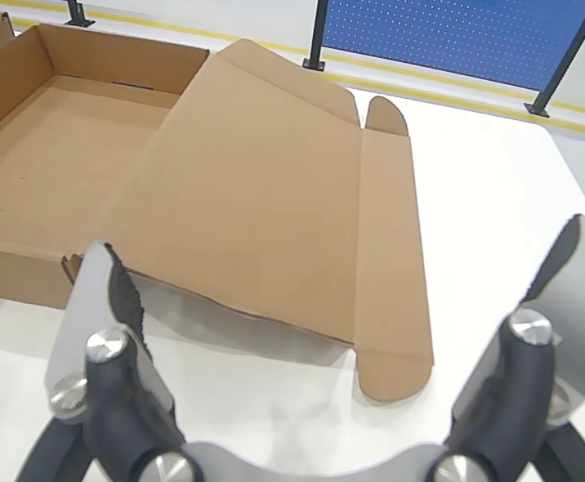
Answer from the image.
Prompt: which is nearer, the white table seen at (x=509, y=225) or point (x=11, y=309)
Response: point (x=11, y=309)

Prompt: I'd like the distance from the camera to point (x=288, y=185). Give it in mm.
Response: 363 millimetres

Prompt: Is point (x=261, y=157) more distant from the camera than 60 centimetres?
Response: no

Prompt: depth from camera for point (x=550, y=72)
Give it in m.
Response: 2.196 metres

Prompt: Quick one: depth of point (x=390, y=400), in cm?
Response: 26.8 centimetres

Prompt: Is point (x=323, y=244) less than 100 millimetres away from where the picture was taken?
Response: no

